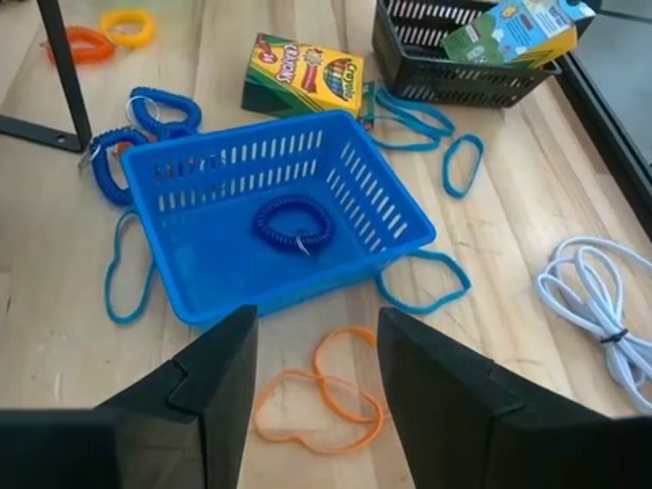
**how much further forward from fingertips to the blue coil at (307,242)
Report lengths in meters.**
About 0.181 m.

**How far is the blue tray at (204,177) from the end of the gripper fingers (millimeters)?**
The blue tray at (204,177) is 196 mm away.

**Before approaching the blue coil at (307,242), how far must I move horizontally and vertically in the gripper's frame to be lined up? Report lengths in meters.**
Move 0.005 m right and 0.045 m down.

